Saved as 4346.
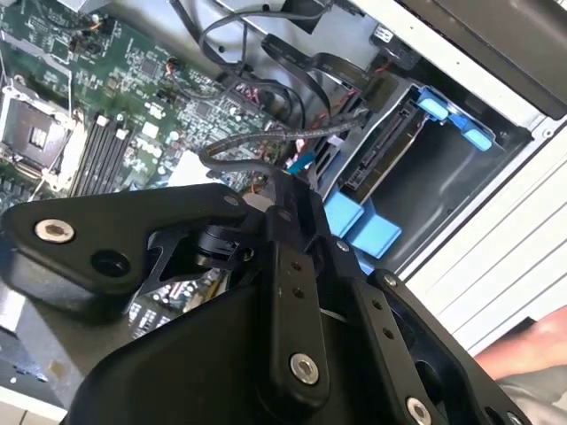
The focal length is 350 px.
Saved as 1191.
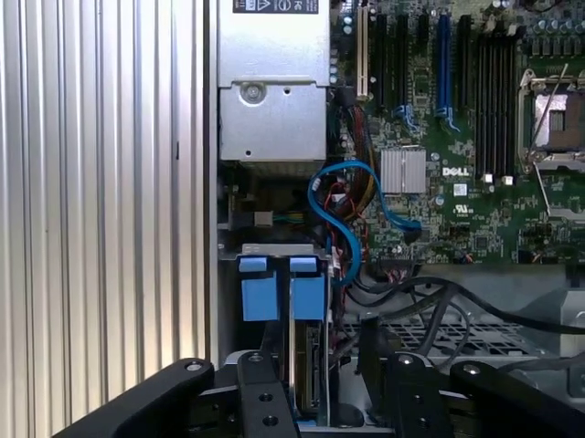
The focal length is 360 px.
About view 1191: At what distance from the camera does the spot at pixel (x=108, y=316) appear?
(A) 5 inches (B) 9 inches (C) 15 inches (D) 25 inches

C

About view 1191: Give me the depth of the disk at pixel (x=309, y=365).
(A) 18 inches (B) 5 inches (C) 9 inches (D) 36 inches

C

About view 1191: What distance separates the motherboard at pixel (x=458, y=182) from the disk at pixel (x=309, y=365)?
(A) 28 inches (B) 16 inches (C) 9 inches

C

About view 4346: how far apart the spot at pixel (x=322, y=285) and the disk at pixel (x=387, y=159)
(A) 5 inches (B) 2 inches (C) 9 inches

A

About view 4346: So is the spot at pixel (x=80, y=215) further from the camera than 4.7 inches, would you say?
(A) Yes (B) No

B

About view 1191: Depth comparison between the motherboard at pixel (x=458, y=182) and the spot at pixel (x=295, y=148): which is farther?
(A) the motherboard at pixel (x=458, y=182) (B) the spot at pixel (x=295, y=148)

A

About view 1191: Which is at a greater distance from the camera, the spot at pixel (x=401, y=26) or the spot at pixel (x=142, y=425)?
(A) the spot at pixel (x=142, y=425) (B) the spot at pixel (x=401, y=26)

B

